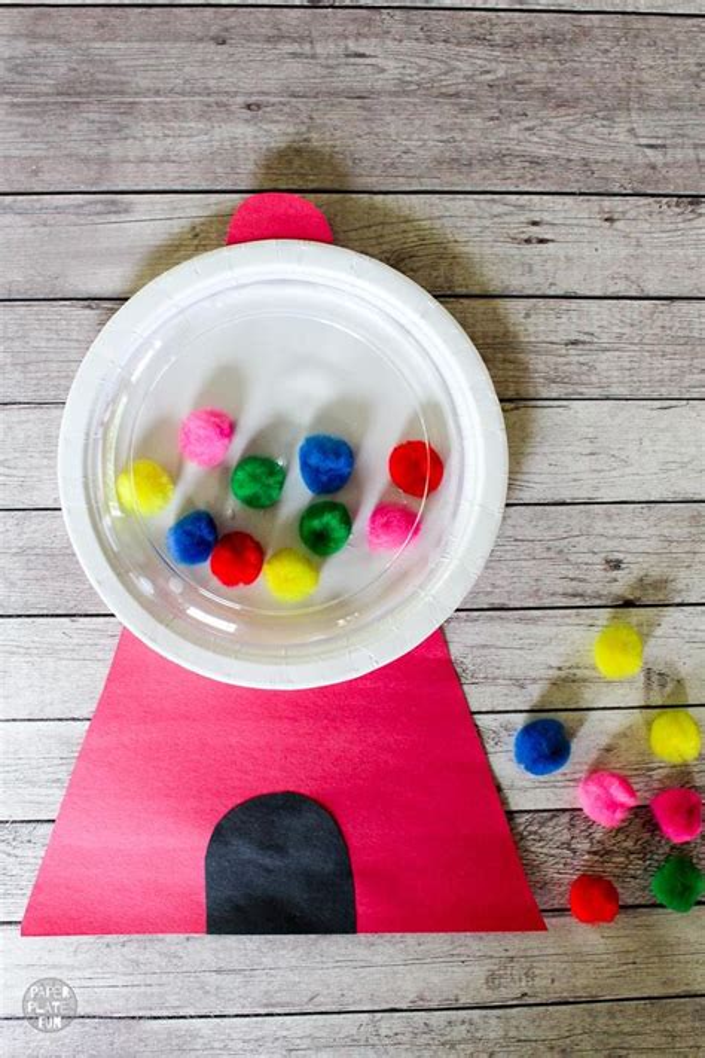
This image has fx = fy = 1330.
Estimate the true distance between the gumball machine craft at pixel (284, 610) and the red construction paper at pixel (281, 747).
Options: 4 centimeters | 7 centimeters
7 centimeters
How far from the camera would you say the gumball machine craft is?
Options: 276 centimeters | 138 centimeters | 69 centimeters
69 centimeters
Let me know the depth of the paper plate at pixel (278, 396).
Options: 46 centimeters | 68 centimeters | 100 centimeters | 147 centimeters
68 centimeters
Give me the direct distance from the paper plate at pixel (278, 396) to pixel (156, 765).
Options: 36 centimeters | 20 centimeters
20 centimeters
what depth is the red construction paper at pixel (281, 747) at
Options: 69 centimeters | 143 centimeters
69 centimeters
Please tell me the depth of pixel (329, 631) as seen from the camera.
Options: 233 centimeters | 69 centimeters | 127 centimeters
69 centimeters
